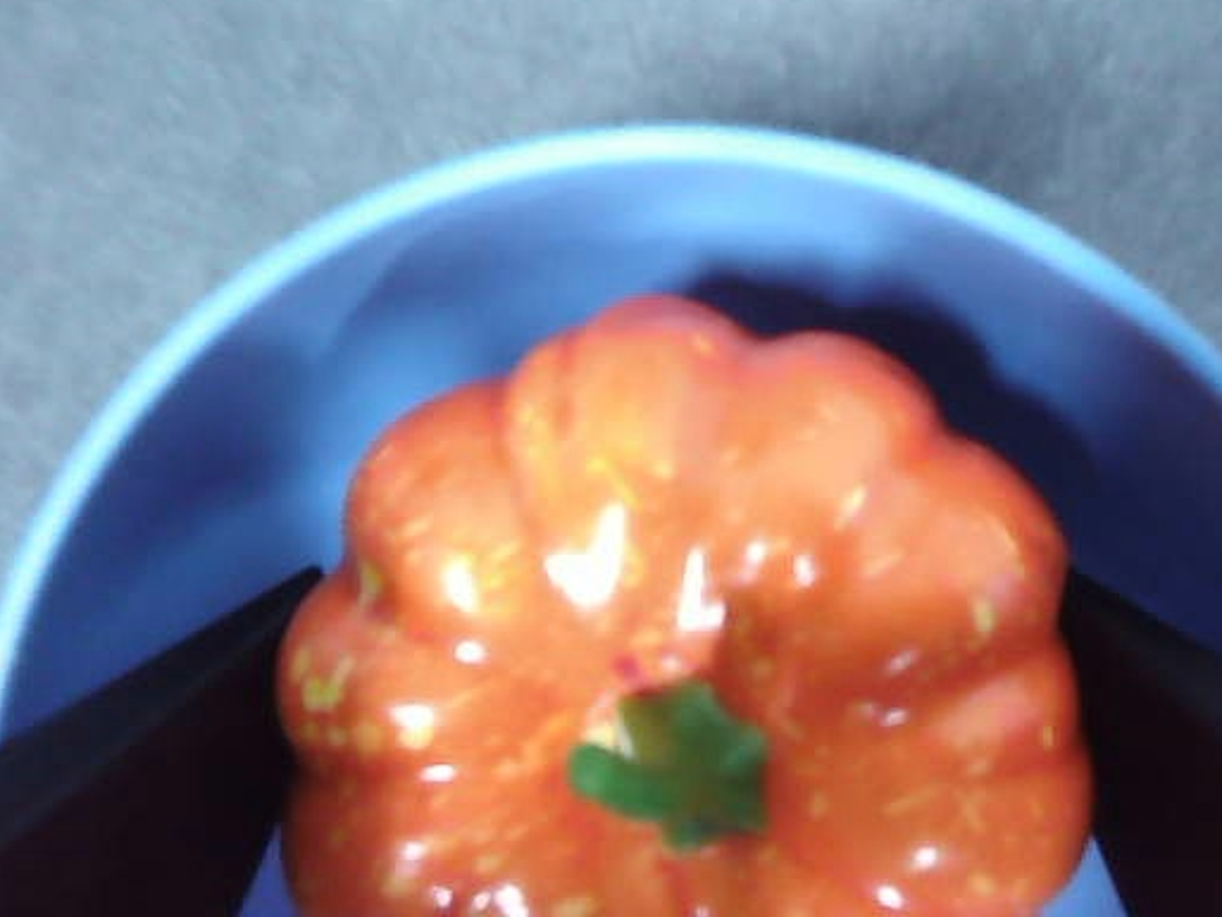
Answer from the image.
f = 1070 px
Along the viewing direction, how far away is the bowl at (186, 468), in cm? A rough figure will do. The bowl at (186, 468) sits about 11 cm away.
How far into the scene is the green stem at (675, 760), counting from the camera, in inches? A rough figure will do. Its depth is about 3 in.
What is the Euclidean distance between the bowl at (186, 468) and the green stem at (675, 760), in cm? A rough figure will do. That's roughly 6 cm.
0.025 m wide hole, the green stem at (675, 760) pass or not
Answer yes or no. yes
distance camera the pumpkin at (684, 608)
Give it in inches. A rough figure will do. Looks like 4 in.
